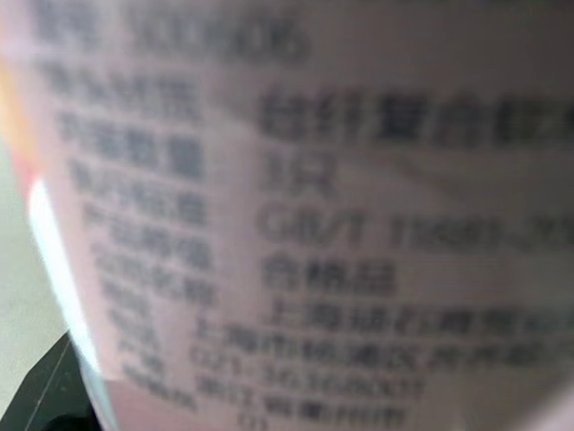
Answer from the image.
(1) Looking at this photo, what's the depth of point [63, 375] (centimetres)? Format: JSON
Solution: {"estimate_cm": 6.6}
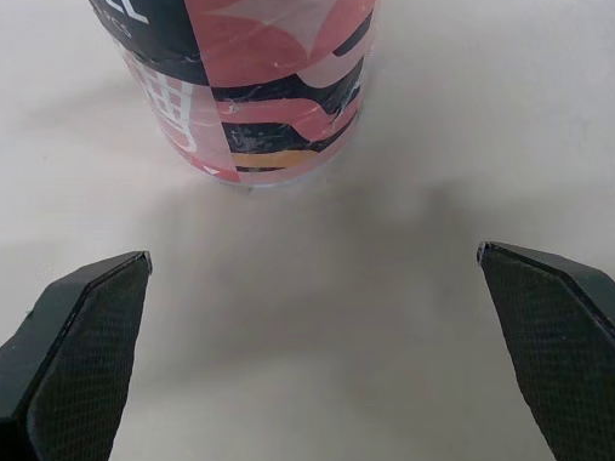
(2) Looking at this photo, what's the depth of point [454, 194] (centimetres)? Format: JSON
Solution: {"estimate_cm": 13.1}
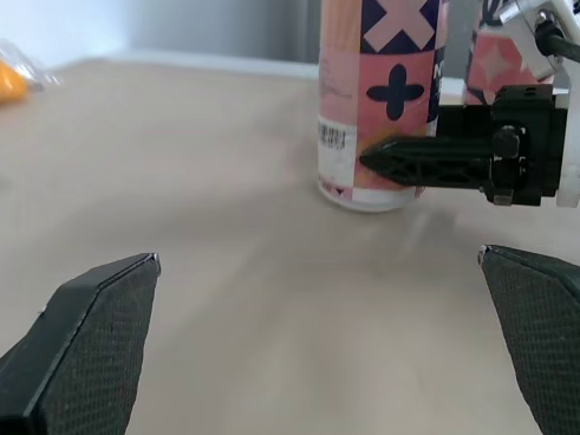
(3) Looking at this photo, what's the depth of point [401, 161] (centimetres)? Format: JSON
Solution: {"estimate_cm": 25.5}
